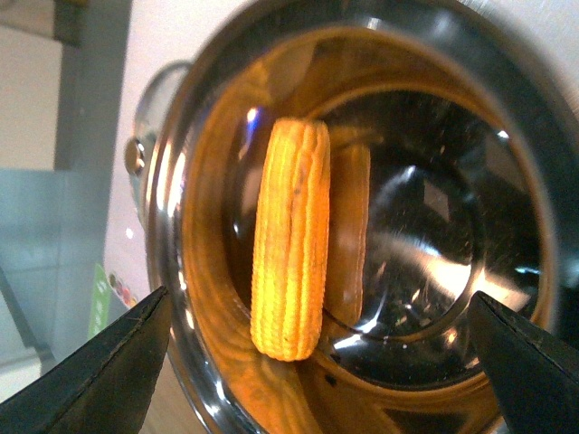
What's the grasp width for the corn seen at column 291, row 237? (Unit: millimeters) 46
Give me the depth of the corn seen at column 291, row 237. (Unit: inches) 8.5
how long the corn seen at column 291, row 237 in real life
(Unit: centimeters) 15.2
